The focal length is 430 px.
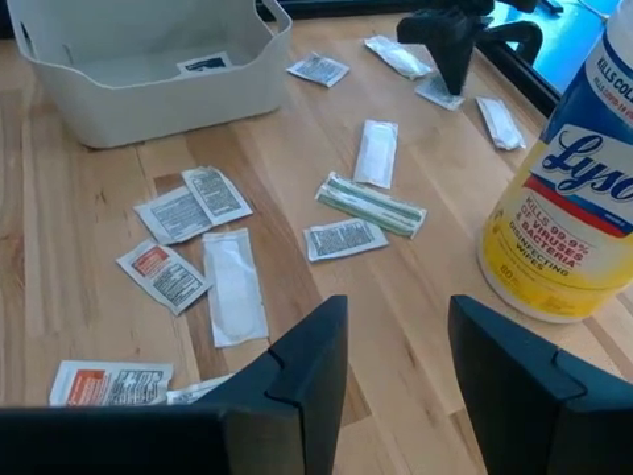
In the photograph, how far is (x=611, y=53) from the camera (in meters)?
0.184

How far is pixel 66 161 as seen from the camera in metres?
0.358

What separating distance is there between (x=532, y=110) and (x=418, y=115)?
140 millimetres

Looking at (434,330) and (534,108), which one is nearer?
(434,330)

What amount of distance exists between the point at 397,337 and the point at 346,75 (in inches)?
11.90

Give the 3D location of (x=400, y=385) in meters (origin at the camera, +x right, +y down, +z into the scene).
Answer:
(0.054, 0.094, 0.267)

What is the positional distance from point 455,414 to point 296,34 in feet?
1.441

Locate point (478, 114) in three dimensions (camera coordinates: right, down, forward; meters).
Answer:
(0.175, -0.133, 0.445)

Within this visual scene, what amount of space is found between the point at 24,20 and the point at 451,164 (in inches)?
14.40

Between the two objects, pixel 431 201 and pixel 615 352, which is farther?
pixel 431 201

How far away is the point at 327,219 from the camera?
34.2 centimetres

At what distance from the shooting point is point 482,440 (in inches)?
3.23

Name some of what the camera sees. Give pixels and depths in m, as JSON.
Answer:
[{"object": "yellow label", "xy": [600, 172], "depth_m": 0.202}]

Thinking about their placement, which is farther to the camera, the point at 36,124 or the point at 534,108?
the point at 534,108

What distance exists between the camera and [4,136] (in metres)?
0.368

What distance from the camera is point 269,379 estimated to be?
6.5 cm

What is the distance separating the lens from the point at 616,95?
183 millimetres

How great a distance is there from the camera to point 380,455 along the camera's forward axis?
24.2 centimetres
